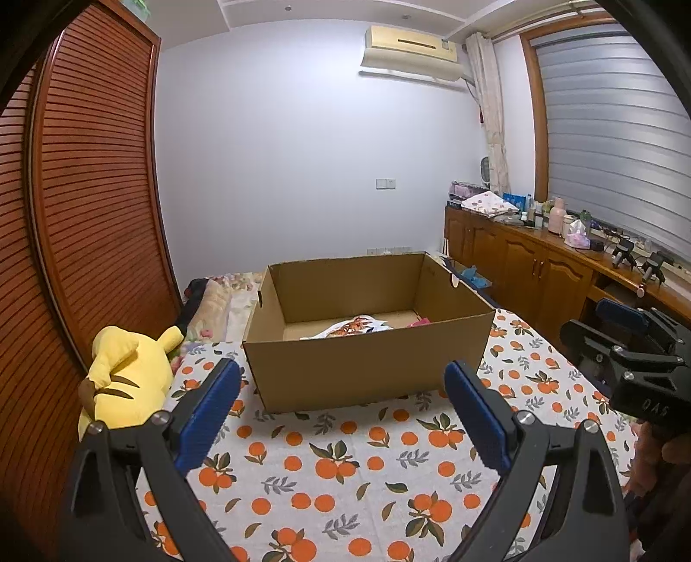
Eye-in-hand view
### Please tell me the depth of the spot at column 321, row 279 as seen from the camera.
48.7 centimetres

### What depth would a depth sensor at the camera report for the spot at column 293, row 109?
168.1 centimetres

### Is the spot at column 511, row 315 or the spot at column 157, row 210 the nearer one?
The spot at column 511, row 315

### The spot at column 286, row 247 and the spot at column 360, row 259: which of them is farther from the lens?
The spot at column 286, row 247

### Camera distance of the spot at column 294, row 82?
158.3 centimetres

